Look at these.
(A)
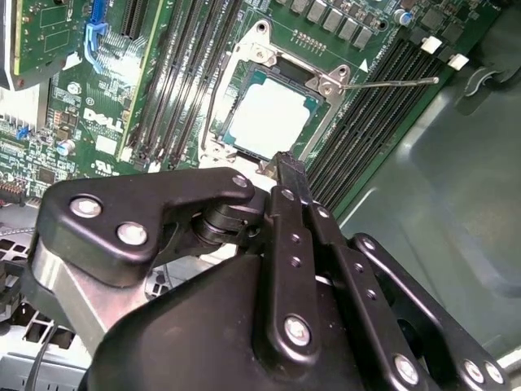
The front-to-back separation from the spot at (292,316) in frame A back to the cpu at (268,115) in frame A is 14 cm.
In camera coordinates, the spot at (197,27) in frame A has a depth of 18 cm.
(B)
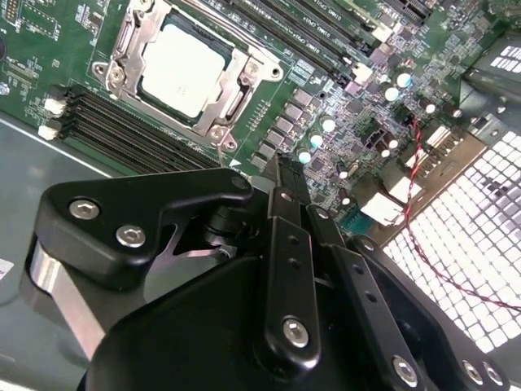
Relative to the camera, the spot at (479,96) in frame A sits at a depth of 18 cm.
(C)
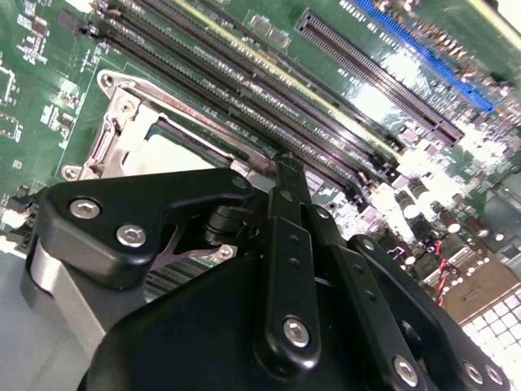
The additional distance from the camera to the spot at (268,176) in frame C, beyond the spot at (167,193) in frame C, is 7 cm.
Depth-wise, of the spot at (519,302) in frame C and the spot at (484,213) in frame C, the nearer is the spot at (519,302) in frame C.
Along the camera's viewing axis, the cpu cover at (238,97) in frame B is 20 cm out.
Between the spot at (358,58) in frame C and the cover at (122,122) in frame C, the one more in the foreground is the spot at (358,58) in frame C.
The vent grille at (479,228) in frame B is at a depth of 16 cm.
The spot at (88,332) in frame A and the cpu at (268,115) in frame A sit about 17 cm from each other.
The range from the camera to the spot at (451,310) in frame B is 15 cm.
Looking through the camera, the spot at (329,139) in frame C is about 15 cm away.
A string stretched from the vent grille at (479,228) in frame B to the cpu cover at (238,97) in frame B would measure 15 cm.
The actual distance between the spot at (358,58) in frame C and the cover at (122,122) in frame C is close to 11 cm.
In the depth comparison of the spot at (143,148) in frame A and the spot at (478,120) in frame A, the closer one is the spot at (478,120) in frame A.
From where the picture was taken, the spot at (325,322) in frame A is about 8 cm away.
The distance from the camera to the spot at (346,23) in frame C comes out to 13 cm.
